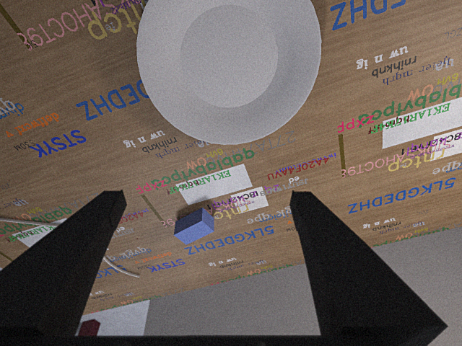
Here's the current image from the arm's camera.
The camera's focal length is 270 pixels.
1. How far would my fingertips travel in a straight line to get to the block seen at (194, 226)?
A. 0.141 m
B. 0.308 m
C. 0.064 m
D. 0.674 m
B.
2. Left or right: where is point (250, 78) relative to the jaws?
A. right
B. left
A.
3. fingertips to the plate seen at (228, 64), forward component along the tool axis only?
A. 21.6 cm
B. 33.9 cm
A.
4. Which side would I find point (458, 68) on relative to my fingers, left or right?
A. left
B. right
B.
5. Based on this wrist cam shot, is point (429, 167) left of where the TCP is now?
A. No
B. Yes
A.
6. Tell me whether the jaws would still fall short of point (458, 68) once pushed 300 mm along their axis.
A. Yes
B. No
B.
